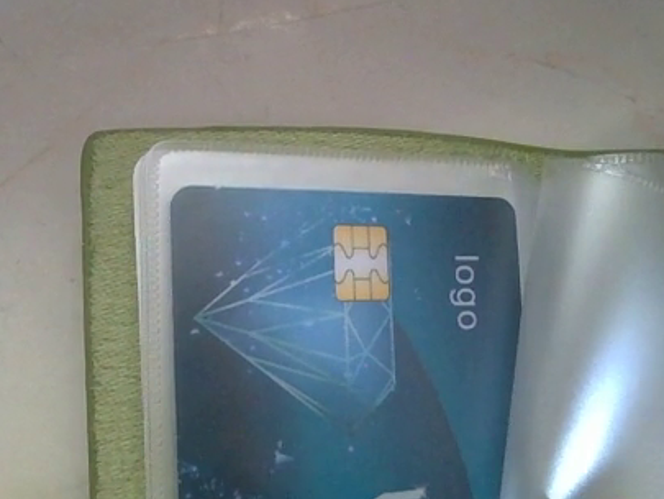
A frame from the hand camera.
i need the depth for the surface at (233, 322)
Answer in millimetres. Looks like 88 millimetres.
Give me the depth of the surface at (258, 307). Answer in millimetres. 89 millimetres.
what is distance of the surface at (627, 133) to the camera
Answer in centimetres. Somewhere near 12.5 centimetres.
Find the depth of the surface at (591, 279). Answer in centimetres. Approximately 11.2 centimetres.
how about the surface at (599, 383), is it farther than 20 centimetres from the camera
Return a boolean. false
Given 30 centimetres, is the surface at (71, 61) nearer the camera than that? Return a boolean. true
